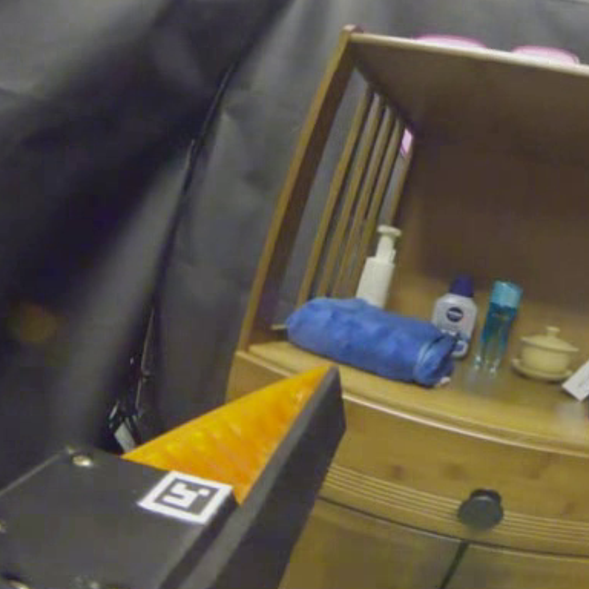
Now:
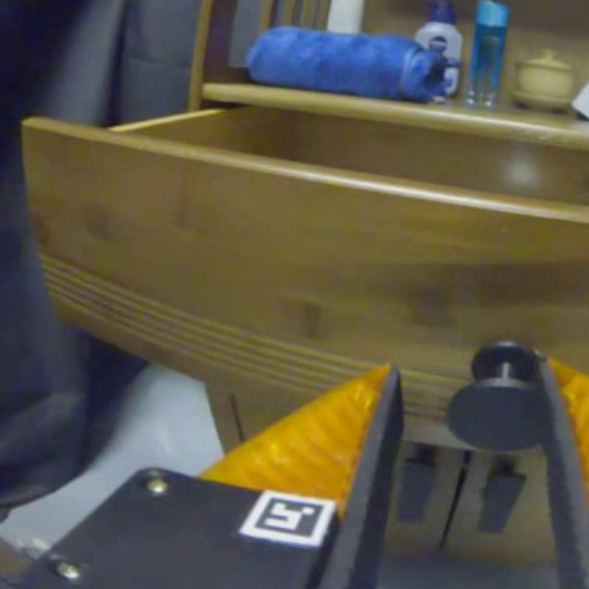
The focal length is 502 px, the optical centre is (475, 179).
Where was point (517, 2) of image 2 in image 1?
[533, 274]
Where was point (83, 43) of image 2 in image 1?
[136, 232]
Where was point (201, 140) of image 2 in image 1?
hidden
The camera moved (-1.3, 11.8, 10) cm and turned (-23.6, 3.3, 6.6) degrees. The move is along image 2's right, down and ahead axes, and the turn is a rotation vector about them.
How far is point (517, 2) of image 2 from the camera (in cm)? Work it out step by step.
Match in image 1: (533, 274)
Lens distortion: too large to triangulate
Depth ~ 64.4 cm
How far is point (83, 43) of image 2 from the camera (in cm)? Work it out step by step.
Match in image 1: (136, 232)
Lens distortion: too large to triangulate
Depth ~ 54.7 cm
